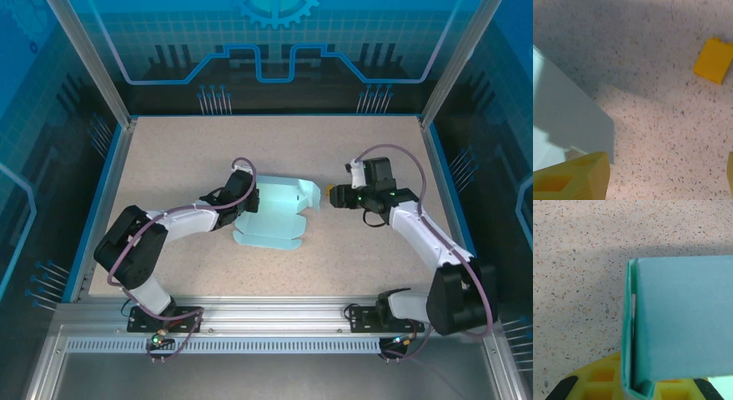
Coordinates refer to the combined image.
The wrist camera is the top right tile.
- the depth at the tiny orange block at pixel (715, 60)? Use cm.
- About 21.1 centimetres.
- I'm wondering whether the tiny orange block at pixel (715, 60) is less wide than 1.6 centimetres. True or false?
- false
